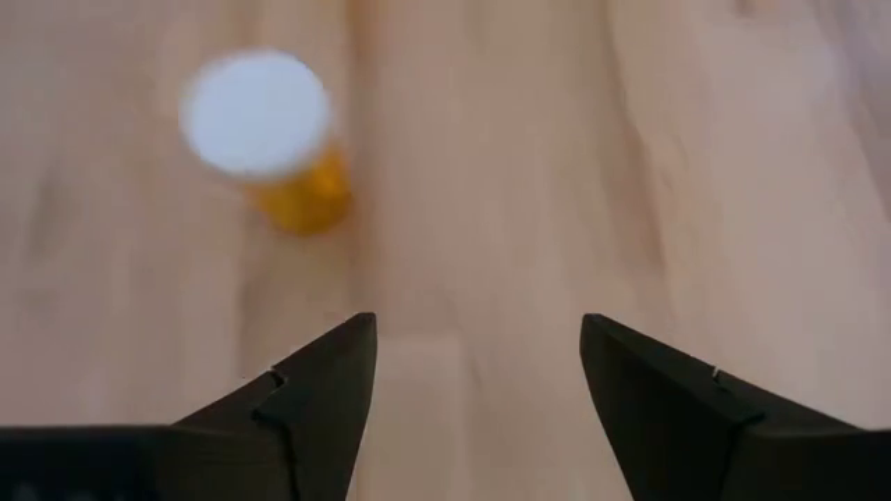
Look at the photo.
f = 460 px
Query: How far is the white cap from the end of the gripper fingers (mm)?
Result: ~95 mm
